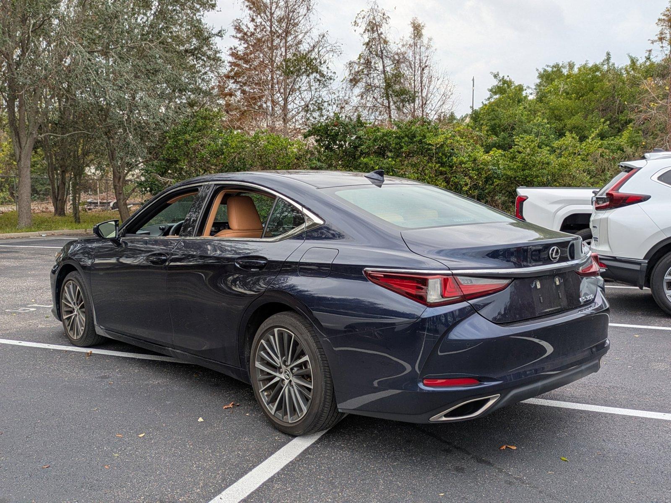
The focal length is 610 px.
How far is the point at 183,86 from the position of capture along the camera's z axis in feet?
77.2

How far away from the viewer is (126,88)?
21.1 meters

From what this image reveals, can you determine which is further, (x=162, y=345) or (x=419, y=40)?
(x=419, y=40)

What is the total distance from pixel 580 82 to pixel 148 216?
4833 cm

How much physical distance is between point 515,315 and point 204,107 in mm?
20474

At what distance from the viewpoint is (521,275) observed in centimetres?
318

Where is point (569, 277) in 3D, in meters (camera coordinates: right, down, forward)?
(1.34, 0.15, 3.48)

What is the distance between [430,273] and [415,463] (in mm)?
1104

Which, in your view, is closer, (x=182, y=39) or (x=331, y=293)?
(x=331, y=293)

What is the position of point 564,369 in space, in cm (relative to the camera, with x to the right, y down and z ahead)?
(127, 65, 336)

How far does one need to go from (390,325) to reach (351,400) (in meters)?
0.52

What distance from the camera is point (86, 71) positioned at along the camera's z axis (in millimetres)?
20453

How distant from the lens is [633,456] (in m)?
3.38

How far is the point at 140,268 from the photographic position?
4.80m

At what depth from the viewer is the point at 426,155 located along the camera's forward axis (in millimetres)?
14000

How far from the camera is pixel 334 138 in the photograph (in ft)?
50.0

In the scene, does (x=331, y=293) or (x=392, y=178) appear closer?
(x=331, y=293)

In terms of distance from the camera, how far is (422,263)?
3074 mm

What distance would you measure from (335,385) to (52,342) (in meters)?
3.88

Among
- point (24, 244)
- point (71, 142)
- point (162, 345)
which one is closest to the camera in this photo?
point (162, 345)

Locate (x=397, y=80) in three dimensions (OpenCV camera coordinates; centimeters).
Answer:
(275, -761, 2709)

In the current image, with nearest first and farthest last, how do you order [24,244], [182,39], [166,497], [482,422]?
[166,497] < [482,422] < [24,244] < [182,39]

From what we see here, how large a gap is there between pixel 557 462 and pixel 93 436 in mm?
2721
